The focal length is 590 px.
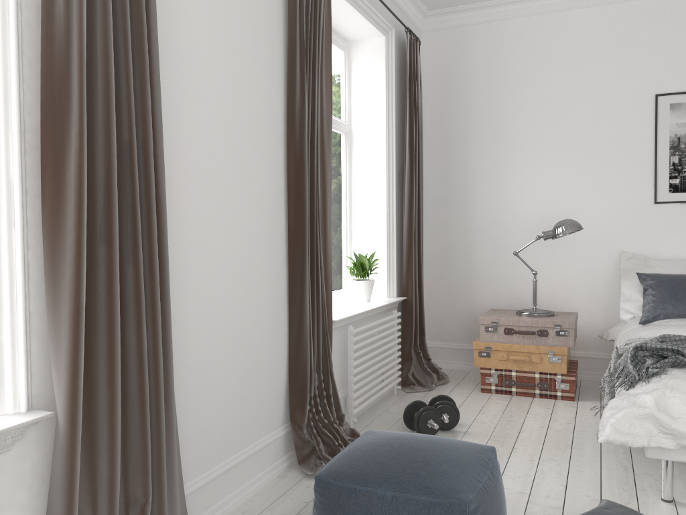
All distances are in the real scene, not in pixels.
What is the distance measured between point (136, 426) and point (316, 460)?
1.34 m

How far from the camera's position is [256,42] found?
268 cm

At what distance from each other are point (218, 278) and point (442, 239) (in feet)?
9.90

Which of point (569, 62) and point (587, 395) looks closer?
point (587, 395)

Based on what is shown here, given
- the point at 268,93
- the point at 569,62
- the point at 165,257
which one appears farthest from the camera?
the point at 569,62

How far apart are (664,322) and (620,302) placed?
801 mm

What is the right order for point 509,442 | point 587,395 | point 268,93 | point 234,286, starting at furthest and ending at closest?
point 587,395 > point 509,442 > point 268,93 > point 234,286

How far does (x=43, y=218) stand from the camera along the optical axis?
1.58 meters

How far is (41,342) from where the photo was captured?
1.66m

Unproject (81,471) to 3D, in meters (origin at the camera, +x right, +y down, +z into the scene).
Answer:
(-0.73, 0.60, 1.67)

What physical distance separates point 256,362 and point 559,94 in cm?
339

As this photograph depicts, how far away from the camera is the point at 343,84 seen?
4456mm

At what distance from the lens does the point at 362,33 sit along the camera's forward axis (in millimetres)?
4300

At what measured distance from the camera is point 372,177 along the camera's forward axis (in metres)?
4.46

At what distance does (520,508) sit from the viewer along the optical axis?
2.48 m

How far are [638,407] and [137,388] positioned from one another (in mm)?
1955

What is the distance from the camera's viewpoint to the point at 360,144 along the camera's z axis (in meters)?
4.48

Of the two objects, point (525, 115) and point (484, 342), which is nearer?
point (484, 342)

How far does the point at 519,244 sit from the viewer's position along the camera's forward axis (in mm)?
4851

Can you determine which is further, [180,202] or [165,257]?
[180,202]

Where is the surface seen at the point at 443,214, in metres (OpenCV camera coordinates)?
(0.86, -0.36, 5.10)

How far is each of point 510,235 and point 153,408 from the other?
3.69 metres

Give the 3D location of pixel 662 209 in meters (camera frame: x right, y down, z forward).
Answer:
(2.39, -0.36, 4.43)
